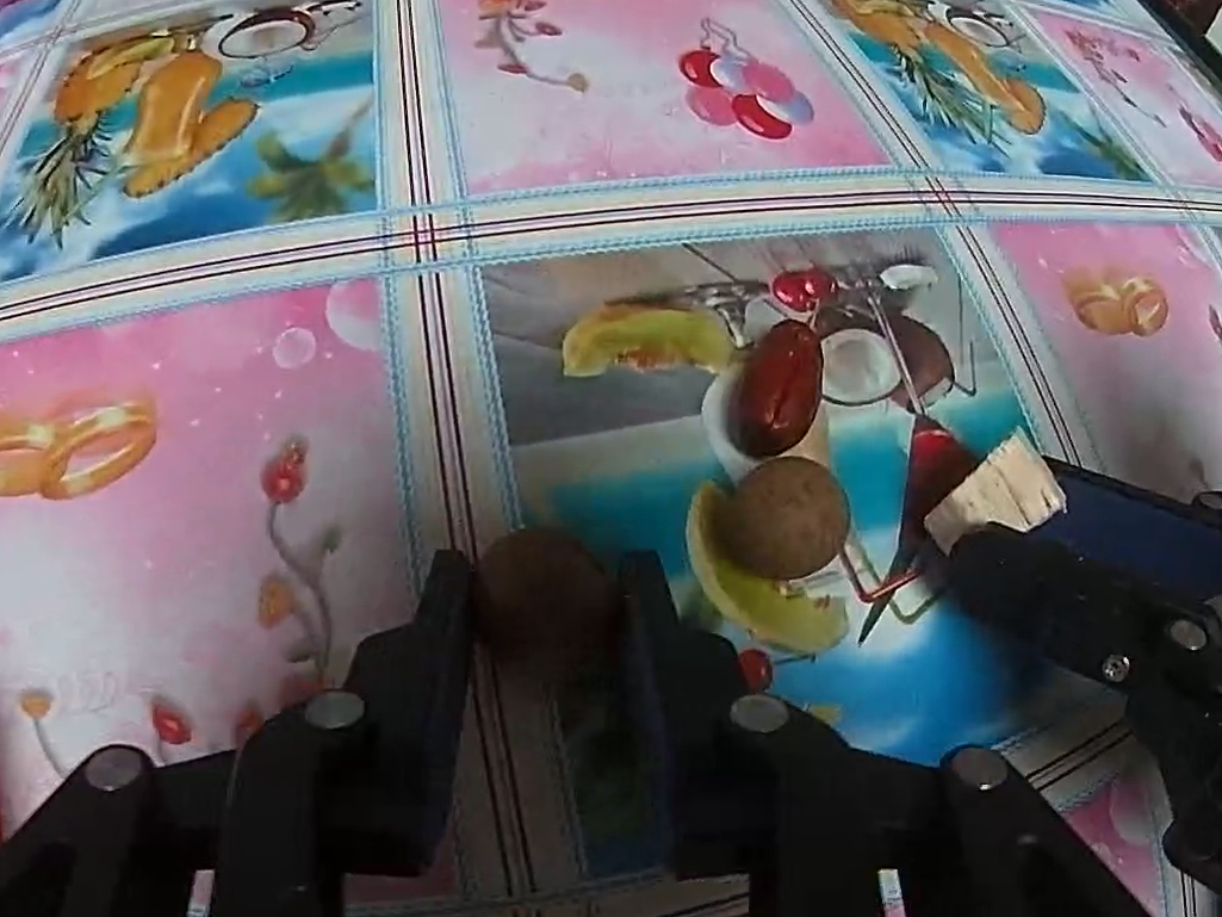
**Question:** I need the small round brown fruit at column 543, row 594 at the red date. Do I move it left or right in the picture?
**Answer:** Right.

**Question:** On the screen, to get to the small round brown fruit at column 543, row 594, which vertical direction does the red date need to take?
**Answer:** Down.

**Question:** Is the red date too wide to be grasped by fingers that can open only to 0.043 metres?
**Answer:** No.

